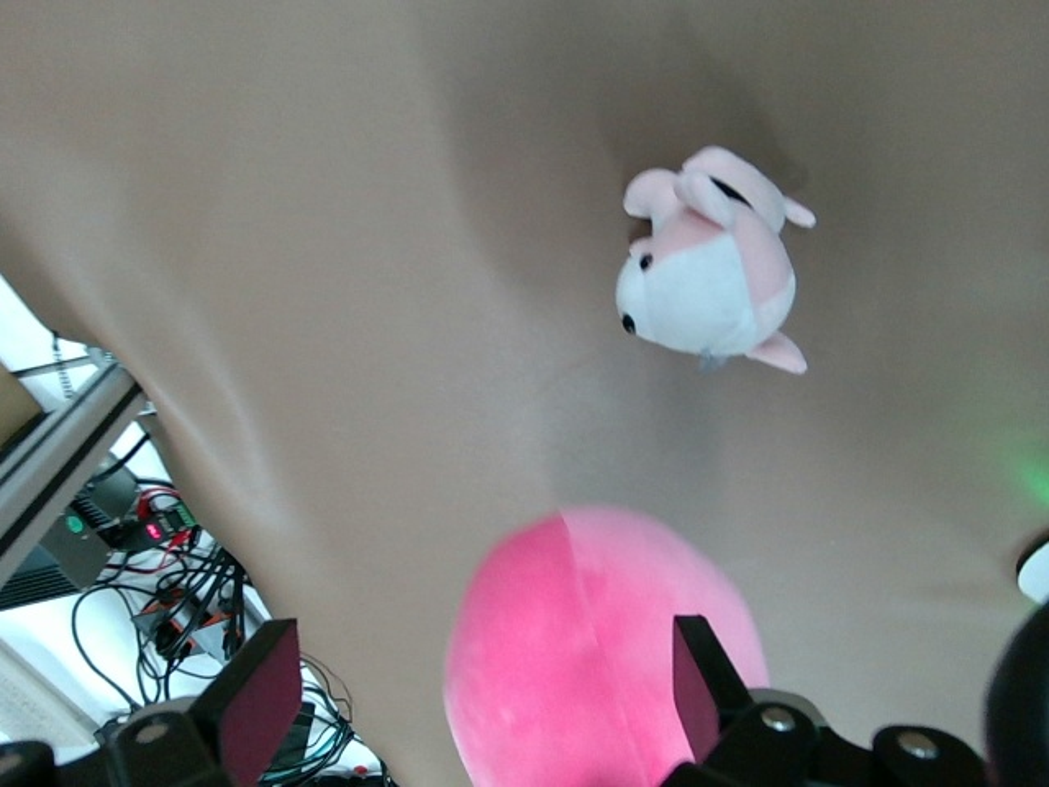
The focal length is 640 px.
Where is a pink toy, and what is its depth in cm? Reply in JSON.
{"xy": [705, 287], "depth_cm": 39.9}
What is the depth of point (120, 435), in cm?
54.4
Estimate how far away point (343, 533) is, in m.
0.720
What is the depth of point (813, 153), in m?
0.501
